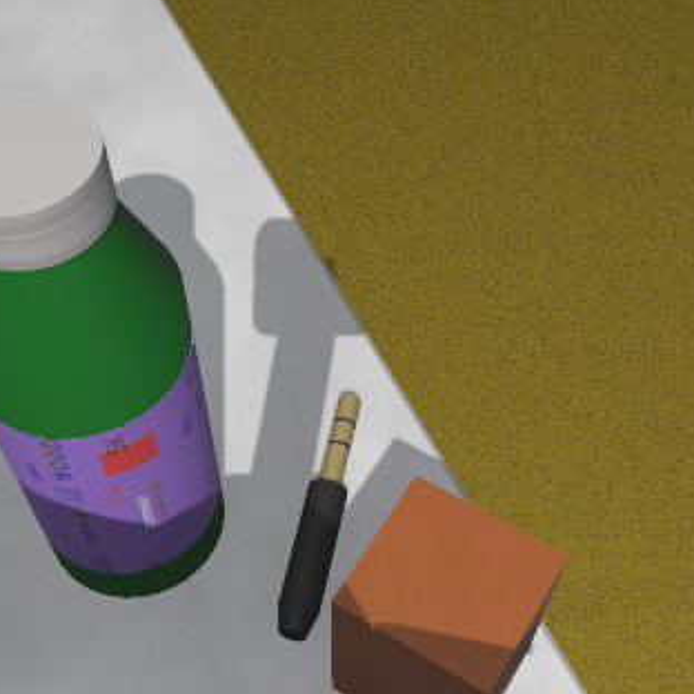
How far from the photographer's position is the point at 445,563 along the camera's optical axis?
21.6 centimetres

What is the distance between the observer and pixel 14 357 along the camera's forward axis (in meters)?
0.19

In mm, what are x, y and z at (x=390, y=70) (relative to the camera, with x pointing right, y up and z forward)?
(60, 402, 1582)

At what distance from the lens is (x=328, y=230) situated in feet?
4.57

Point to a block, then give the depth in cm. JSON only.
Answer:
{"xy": [439, 612], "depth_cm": 20.9}

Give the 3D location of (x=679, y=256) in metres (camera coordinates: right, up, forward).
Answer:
(0.410, 0.110, 1.367)

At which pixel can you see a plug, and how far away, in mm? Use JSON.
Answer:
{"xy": [319, 530], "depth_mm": 266}

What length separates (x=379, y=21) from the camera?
164.9 centimetres

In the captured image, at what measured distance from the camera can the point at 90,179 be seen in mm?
172

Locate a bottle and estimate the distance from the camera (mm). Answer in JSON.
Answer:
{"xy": [76, 343], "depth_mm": 188}

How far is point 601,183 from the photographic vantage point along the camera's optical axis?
144.4 cm

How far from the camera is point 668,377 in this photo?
1.26 m

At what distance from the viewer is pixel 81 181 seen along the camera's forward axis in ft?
0.56
